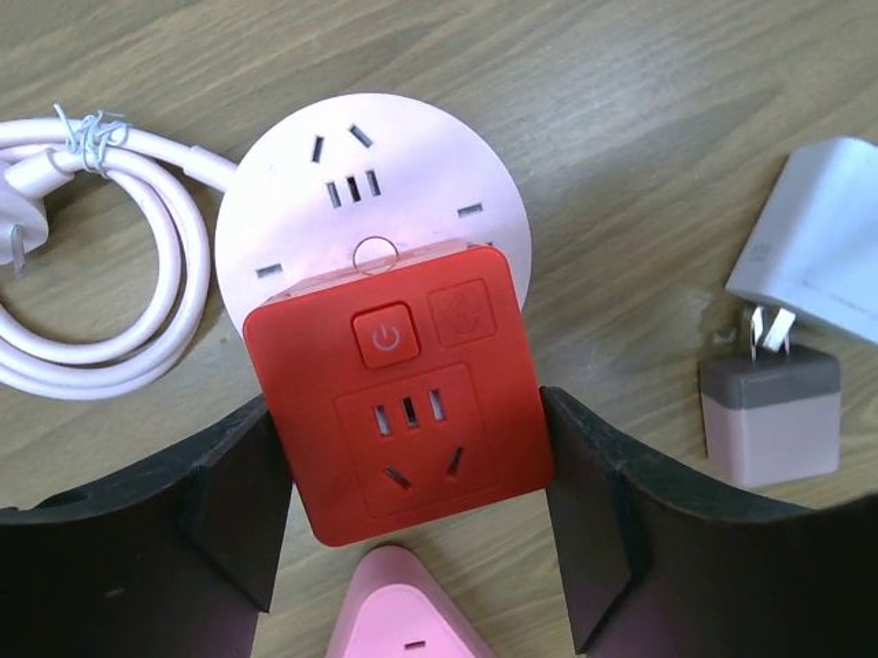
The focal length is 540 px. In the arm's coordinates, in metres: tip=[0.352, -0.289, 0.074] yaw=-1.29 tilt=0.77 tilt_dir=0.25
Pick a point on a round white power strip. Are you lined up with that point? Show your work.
Round white power strip: at (364, 177)
Where the gripper would land if it went straight down: (421, 395)
Offset right in the image ≈ -0.017 m
Offset up in the image ≈ 0.063 m
Image right, in the arm's axes = (cos(yaw), sin(yaw)) = (cos(-1.29), sin(-1.29)) = (0.277, -0.961)
Image up, in the arm's axes = (-sin(yaw), cos(yaw)) = (0.961, 0.277)
Move = offset right × image right + offset up × image up = -0.017 × (0.277, -0.961) + 0.063 × (0.961, 0.277) = (0.056, 0.034) m
Target = tip + move = (0.352, -0.289) + (0.056, 0.034) = (0.408, -0.255) m
Distance to move = √(0.056² + 0.034²) = 0.066 m
Lined up (within 0.02 m)? 0.066 ≥ 0.02, so no
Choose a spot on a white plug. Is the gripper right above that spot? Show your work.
White plug: at (810, 257)
Where the gripper would land if it went straight down: (421, 395)
Offset right in the image ≈ 0.126 m
Offset up in the image ≈ 0.037 m
Image right, in the arm's axes = (cos(yaw), sin(yaw)) = (cos(-1.29), sin(-1.29)) = (0.277, -0.961)
Image up, in the arm's axes = (-sin(yaw), cos(yaw)) = (0.961, 0.277)
Move = offset right × image right + offset up × image up = 0.126 × (0.277, -0.961) + 0.037 × (0.961, 0.277) = (0.070, -0.111) m
Target = tip + move = (0.352, -0.289) + (0.070, -0.111) = (0.422, -0.400) m
Distance to move = √(0.070² + (-0.111)²) = 0.131 m
Lined up (within 0.02 m)? 0.131 ≥ 0.02, so no
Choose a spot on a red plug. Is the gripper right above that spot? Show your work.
Red plug: at (398, 377)
Where the gripper would land if it went straight down: (421, 395)
Offset right in the image ≈ -0.005 m
Offset up in the image ≈ 0.012 m
Image right, in the arm's axes = (cos(yaw), sin(yaw)) = (cos(-1.29), sin(-1.29)) = (0.277, -0.961)
Image up, in the arm's axes = (-sin(yaw), cos(yaw)) = (0.961, 0.277)
Move = offset right × image right + offset up × image up = -0.005 × (0.277, -0.961) + 0.012 × (0.961, 0.277) = (0.010, 0.008) m
Target = tip + move = (0.352, -0.289) + (0.010, 0.008) = (0.362, -0.281) m
Distance to move = √(0.010² + 0.008²) = 0.013 m
Lined up (within 0.02 m)? 0.013 < 0.02, so yes
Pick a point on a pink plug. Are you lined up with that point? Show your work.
Pink plug: at (398, 613)
Where the gripper would land if it went straight down: (421, 395)
Offset right in the image ≈ -0.010 m
Offset up in the image ≈ -0.087 m
Image right, in the arm's axes = (cos(yaw), sin(yaw)) = (cos(-1.29), sin(-1.29)) = (0.277, -0.961)
Image up, in the arm's axes = (-sin(yaw), cos(yaw)) = (0.961, 0.277)
Move = offset right × image right + offset up × image up = -0.010 × (0.277, -0.961) + (-0.087) × (0.961, 0.277) = (-0.086, -0.014) m
Target = tip + move = (0.352, -0.289) + (-0.086, -0.014) = (0.266, -0.303) m
Distance to move = √((-0.086)² + (-0.014)²) = 0.087 m
Lined up (within 0.02 m)? 0.087 ≥ 0.02, so no
